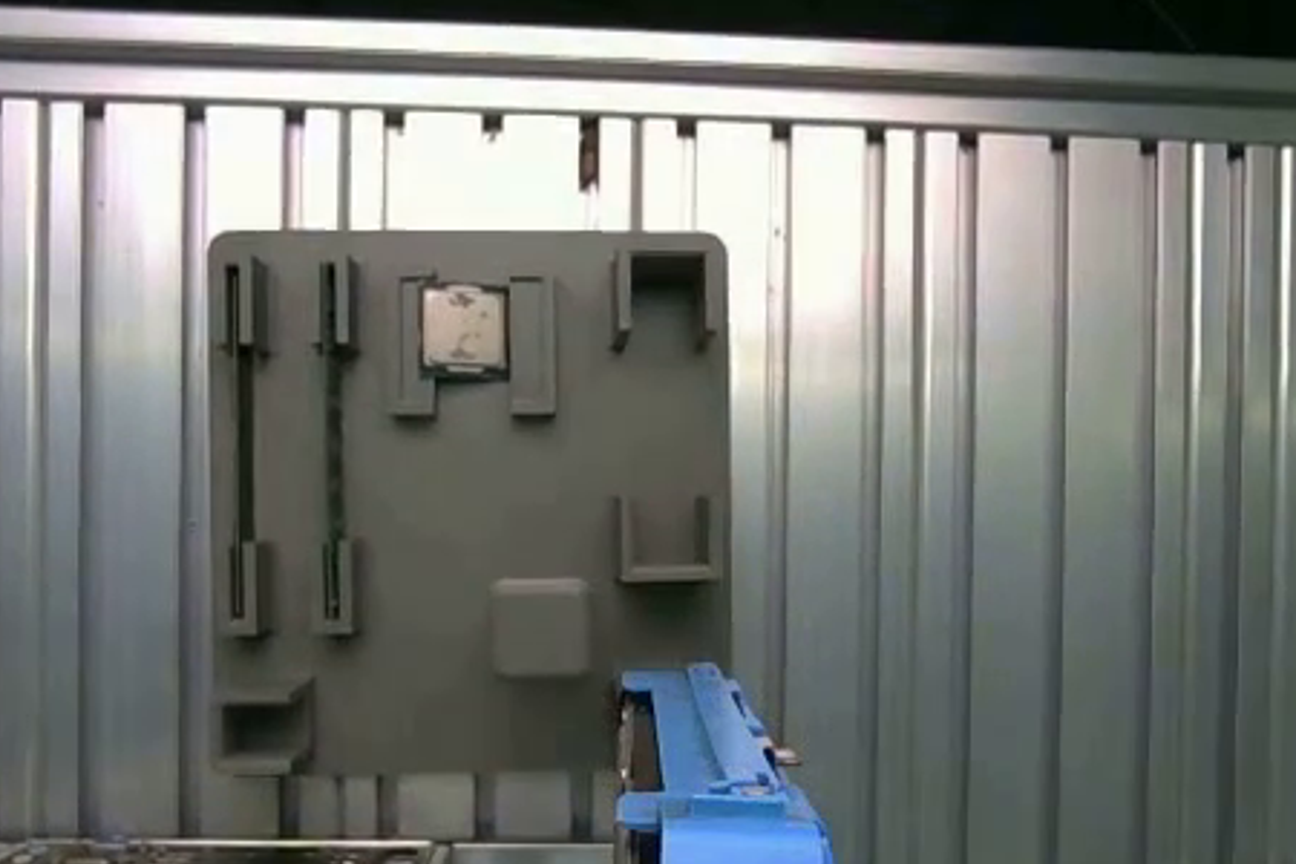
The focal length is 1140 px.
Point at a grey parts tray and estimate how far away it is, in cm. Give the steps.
Position in the image: (470, 427)
Opposite edges: (469, 234), (469, 770)
Size in pixels = 770 - 234 = 536 px
True size ~ 21.4 cm
Distance from the camera = focal length * true size / size in pixels = 1140 * 21.4 / 536 = 45.5 cm
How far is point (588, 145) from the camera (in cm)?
46.6
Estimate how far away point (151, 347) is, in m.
0.452
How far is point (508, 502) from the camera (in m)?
0.455
